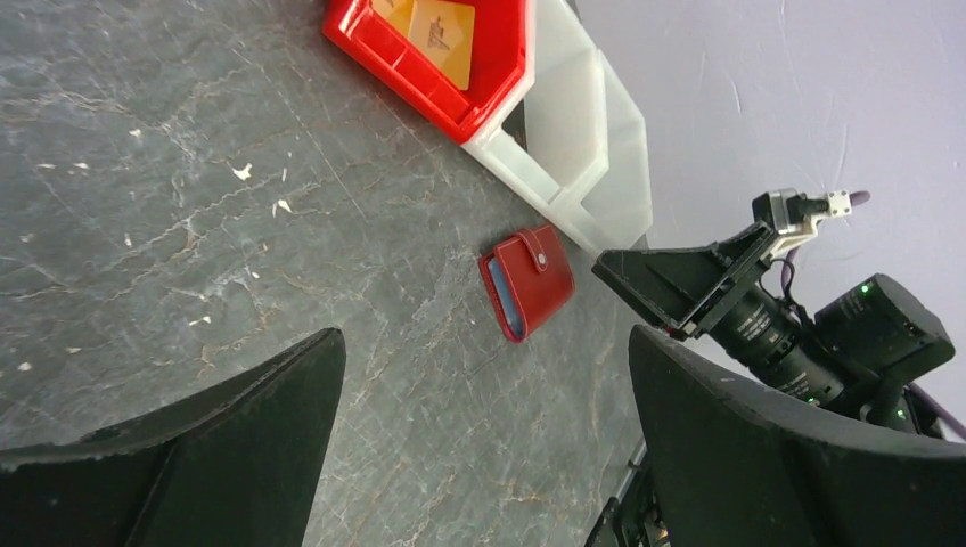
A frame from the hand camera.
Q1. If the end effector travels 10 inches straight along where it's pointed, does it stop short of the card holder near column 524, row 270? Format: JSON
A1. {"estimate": false}

